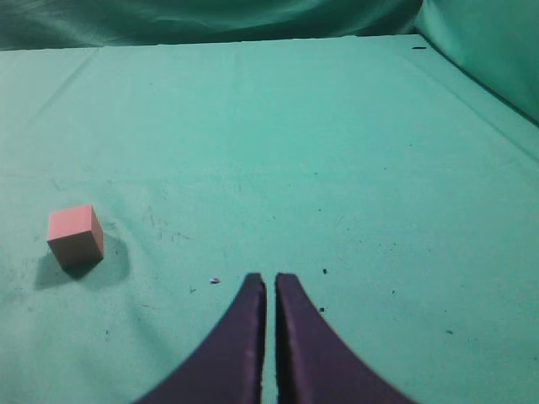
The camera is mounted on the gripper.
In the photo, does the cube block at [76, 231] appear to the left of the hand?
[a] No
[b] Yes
[b]

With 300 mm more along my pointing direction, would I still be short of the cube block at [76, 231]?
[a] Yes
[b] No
[b]

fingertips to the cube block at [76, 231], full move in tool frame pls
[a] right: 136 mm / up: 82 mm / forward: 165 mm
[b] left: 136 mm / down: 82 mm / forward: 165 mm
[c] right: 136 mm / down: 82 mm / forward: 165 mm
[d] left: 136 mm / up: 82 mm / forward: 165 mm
[b]

